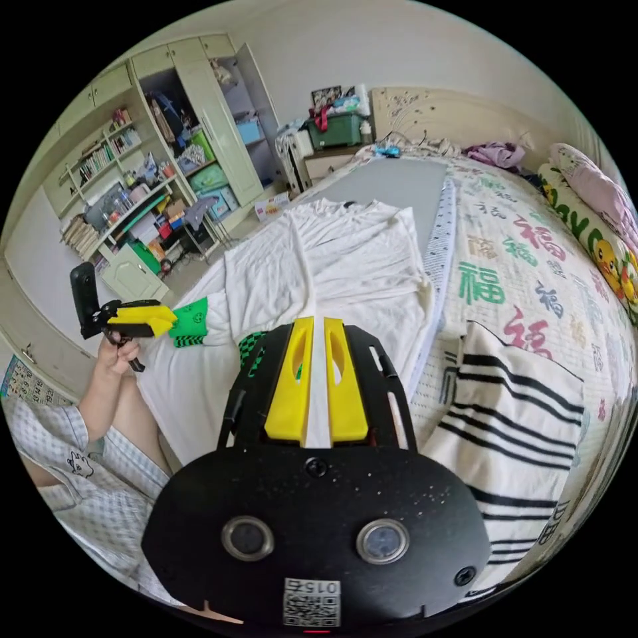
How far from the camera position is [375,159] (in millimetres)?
847

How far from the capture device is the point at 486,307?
0.223m

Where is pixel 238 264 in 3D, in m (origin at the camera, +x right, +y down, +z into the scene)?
(-0.204, -0.146, 0.428)

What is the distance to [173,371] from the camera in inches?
11.16

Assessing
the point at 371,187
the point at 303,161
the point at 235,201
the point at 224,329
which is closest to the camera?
the point at 224,329

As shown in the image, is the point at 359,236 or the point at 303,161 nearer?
the point at 359,236

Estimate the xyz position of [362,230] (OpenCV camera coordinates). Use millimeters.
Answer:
(89, -197, 369)

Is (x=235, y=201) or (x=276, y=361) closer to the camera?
(x=276, y=361)

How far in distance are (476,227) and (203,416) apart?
26.15 inches

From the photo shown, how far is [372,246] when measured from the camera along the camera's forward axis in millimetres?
326

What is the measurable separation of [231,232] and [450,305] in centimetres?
209.7

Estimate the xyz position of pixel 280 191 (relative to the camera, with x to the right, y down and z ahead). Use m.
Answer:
(-0.535, -1.711, 2.074)

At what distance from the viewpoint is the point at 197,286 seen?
0.434 meters

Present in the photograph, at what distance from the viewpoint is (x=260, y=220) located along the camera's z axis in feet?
5.530

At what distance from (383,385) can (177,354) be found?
1.269ft

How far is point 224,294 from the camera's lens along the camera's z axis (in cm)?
35.0

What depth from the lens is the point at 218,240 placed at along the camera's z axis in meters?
1.627

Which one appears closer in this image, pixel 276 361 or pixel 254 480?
pixel 254 480

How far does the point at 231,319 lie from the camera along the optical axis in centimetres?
29.7

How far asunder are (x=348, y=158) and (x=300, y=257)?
4.427 ft

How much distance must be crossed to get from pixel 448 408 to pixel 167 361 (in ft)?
1.579

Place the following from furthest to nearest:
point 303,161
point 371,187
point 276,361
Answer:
point 303,161, point 371,187, point 276,361

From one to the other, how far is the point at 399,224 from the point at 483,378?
0.316 m
